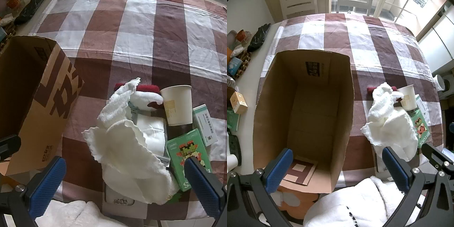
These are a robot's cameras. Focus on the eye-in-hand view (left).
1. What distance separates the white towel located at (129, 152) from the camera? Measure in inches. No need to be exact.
Around 9in.
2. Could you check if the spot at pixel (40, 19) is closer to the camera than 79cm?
Yep
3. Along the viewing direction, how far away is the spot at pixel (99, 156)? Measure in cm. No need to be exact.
Maybe 24cm.
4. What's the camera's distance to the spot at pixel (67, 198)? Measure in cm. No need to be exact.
30cm.
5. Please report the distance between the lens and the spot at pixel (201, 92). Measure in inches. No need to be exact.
About 12in from the camera.
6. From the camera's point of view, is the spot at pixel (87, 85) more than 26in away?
Nope
